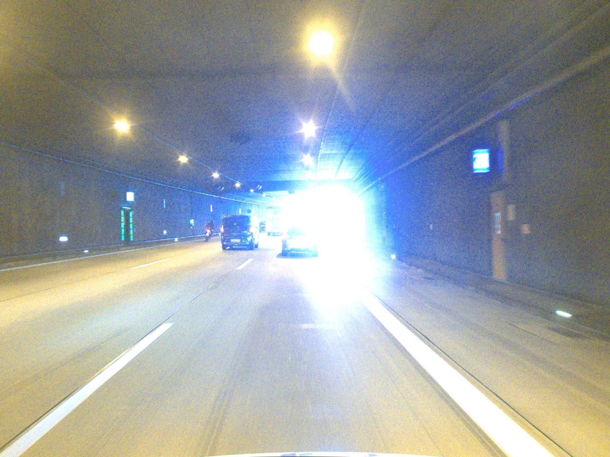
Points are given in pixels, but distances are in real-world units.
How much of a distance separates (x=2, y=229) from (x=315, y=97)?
1288 centimetres

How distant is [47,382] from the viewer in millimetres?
5904

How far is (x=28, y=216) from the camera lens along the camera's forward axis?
2477cm

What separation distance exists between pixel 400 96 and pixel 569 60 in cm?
736

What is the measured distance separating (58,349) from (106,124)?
15.7 metres

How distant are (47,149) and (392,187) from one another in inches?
700

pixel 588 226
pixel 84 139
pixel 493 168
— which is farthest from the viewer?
pixel 84 139

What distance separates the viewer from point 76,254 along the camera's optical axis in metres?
27.1

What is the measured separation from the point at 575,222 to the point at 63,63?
445 inches

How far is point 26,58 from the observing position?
12800 mm

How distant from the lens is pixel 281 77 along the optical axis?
1504cm

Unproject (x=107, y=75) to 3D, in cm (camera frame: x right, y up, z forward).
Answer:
(-477, 353, 1478)

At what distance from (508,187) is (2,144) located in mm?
17584

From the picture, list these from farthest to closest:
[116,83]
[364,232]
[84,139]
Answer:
[364,232] > [84,139] > [116,83]

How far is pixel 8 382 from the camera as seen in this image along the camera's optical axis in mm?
5900

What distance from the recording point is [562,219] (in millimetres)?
12247

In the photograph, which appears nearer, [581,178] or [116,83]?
[581,178]

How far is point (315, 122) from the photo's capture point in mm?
23017

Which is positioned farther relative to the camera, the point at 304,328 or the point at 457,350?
the point at 304,328

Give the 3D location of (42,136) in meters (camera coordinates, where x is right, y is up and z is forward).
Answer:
(-10.26, 3.44, 23.93)

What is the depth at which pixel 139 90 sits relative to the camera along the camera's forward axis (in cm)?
1647

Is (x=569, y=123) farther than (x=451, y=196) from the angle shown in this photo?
No

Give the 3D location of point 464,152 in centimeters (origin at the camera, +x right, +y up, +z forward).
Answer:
(492, 223, 1909)
